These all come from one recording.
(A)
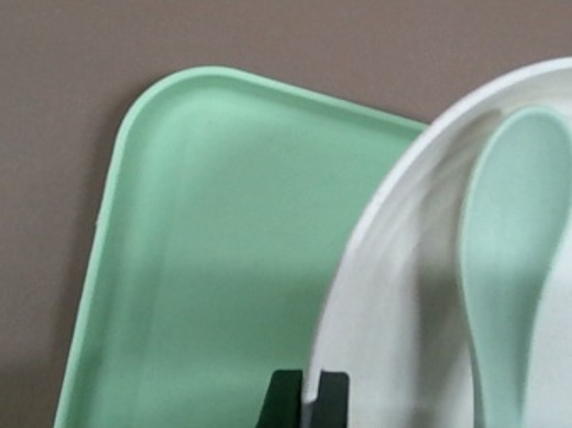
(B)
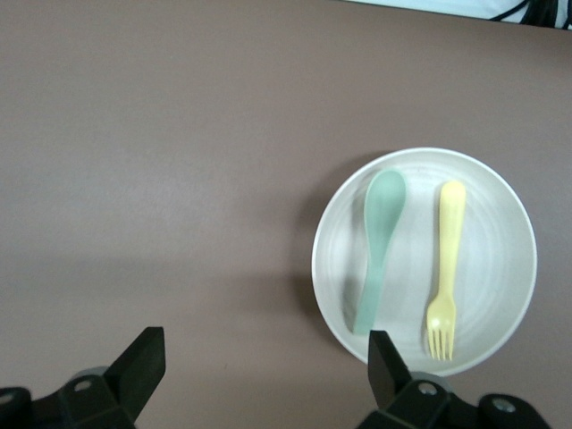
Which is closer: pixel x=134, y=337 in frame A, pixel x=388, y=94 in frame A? pixel x=134, y=337 in frame A
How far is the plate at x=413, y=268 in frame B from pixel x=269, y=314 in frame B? 14.0 centimetres
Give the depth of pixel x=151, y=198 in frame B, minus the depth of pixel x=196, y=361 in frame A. 7.9 centimetres
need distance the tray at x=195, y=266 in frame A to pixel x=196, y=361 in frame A 3.2 centimetres
